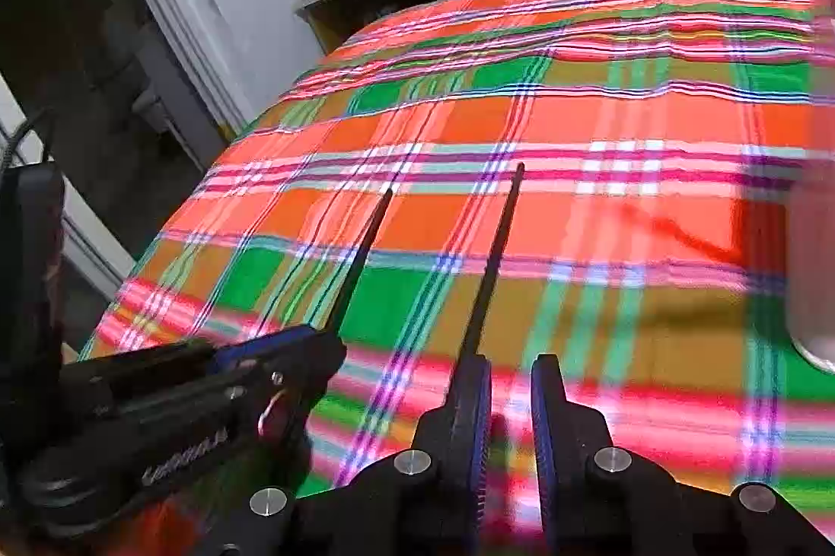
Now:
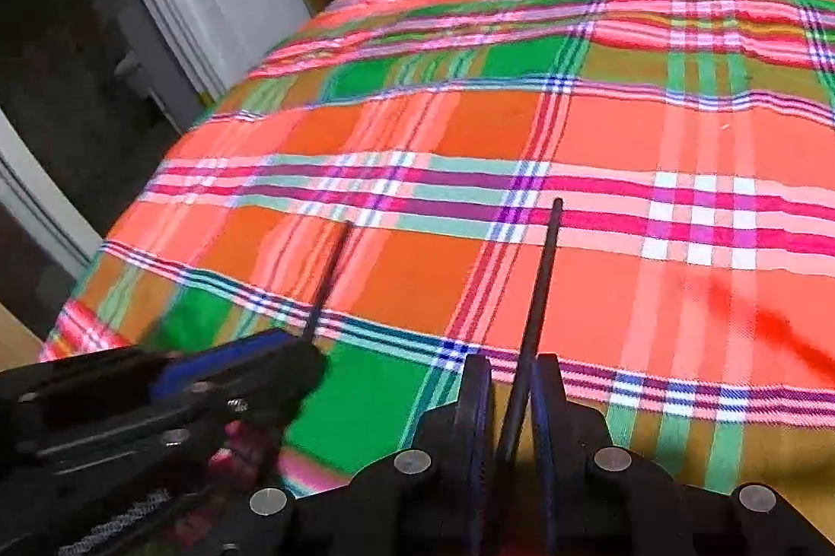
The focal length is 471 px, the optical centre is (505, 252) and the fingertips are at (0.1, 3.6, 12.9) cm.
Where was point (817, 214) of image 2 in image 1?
[711, 158]
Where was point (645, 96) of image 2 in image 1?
[589, 93]
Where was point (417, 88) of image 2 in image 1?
[423, 100]
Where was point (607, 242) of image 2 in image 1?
[552, 186]
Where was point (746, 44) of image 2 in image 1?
[674, 49]
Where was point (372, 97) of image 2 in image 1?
[389, 109]
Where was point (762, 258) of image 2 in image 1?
[662, 187]
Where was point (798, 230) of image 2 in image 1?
[693, 169]
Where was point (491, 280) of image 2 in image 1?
[473, 217]
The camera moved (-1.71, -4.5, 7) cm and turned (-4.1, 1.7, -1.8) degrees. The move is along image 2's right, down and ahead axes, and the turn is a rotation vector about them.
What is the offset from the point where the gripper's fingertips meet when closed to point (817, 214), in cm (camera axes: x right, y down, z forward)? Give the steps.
Same point in image 1: (711, 158)
Lens distortion: too large to triangulate
Depth: about 14.3 cm
Right of the camera: about 11.3 cm
Down from the camera: about -1.4 cm
Offset = (right, down, depth) - fingertips = (11.3, -1.4, 14.3) - (0.1, 3.6, 12.9) = (11.2, -5.0, 1.4) cm
If I closed now, would that point be between the fingertips? no
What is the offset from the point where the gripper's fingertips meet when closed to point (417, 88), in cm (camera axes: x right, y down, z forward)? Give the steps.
Same point in image 1: (423, 100)
Lens distortion: small
Corrected for the turn = (423, 100) rotated by (4.1, -1.7, 1.8) degrees = (412, 58)
Parallax in y = 58 - 88 = -30 px
Pixels from centre = 58 - 252 = -194 px
Depth = (focal length * move down - pixels from centre * move ahead) / parallax = (471 * (-4.5) - (-194) * 7) / (-30) = (-2119.5 - (-1358)) / (-30) = -761.5 / (-30) = 25.4 cm
Right of the camera: about -5.0 cm
Down from the camera: about -9.3 cm
Offset = (right, down, depth) - fingertips = (-5.0, -9.3, 25.4) - (0.1, 3.6, 12.9) = (-5.1, -12.9, 12.5) cm
If I closed now, would that point be between the fingertips? no
